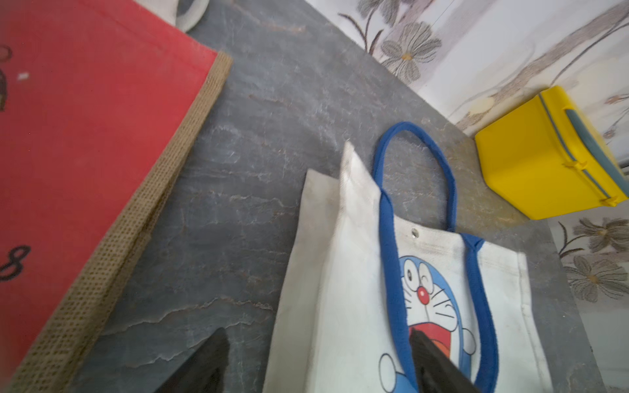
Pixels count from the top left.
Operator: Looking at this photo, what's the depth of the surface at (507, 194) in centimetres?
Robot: 42.0 centimeters.
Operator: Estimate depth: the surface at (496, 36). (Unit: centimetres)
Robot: 35.9 centimeters.
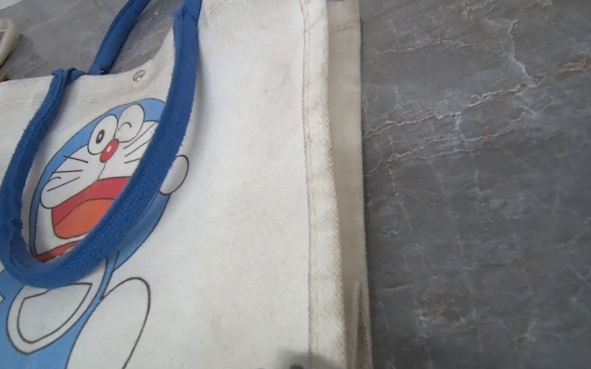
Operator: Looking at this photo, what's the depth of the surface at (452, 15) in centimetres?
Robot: 19.9 centimeters.
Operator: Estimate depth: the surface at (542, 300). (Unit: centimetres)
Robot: 11.3 centimeters.
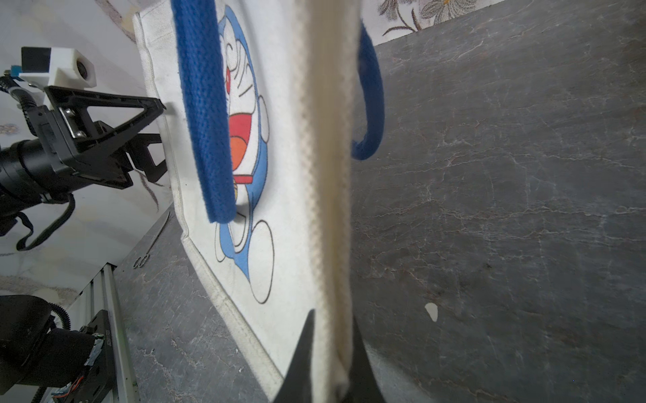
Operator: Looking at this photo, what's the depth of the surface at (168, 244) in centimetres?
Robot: 48.3 centimeters.
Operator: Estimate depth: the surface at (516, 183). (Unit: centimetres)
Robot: 19.8 centimeters.
